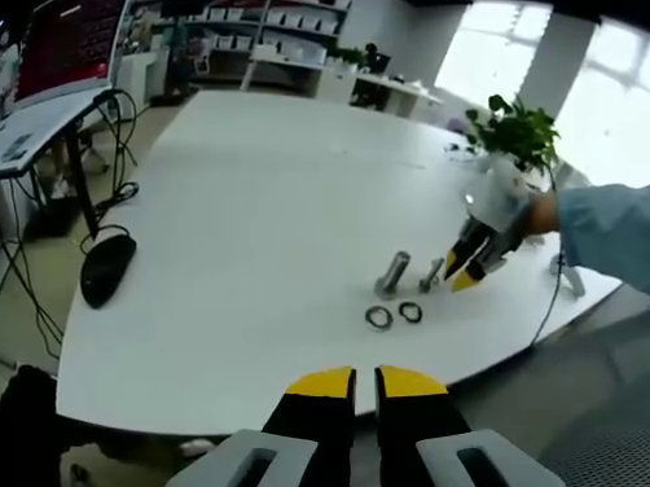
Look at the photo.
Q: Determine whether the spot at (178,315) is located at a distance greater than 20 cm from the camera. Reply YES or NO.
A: YES.
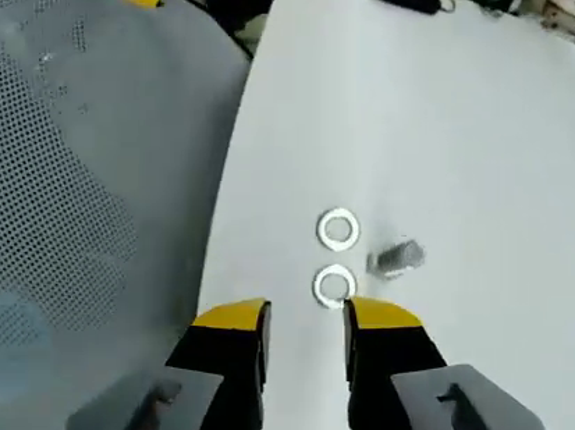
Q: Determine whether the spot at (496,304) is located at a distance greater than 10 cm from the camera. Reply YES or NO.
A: YES.
